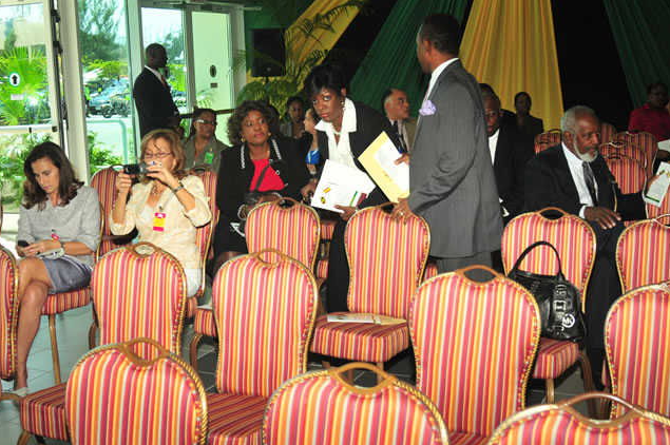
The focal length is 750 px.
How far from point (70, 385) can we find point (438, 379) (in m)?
1.20

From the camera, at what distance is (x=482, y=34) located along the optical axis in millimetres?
10056

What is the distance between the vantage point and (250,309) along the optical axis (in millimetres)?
2806

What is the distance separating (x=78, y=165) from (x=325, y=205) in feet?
18.2

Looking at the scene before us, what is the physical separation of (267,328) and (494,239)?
1194 mm

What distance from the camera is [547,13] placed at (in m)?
9.96

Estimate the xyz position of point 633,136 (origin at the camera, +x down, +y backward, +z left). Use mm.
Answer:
(-809, -7166, -2812)

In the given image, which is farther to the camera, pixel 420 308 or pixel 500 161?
pixel 500 161

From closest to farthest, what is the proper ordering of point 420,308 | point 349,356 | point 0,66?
point 420,308, point 349,356, point 0,66

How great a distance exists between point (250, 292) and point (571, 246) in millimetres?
1567

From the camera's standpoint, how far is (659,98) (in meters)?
8.53

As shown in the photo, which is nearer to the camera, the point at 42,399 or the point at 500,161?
the point at 42,399

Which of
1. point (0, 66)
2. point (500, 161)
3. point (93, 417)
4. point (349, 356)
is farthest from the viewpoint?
point (0, 66)

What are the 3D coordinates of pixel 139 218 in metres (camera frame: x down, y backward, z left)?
(-0.02, -3.96, 1.03)

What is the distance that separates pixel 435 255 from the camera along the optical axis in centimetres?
347

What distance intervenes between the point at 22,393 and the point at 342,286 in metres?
1.76

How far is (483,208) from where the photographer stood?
337 centimetres

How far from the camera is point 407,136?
5.51 meters

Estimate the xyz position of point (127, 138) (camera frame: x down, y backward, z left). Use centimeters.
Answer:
(-108, -964, 268)

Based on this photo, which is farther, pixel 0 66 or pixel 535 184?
pixel 0 66

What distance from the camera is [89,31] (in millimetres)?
8942

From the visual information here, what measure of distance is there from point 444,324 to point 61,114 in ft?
23.0

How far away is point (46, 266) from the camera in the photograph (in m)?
4.06
